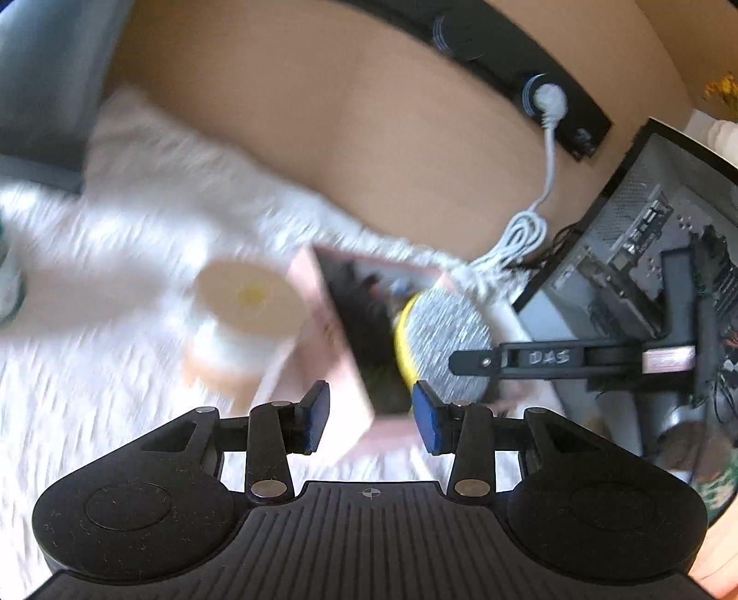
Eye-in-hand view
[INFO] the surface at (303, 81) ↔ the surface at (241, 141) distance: 9.2 cm
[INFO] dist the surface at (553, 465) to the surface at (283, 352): 16.3 cm
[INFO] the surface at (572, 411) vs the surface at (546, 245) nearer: the surface at (572, 411)
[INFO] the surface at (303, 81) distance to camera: 29.2 cm
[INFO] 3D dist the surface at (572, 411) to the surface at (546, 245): 26.3 cm
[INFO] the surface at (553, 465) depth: 6.2 cm
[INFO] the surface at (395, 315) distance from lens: 30.6 cm
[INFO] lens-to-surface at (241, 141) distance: 31.9 cm
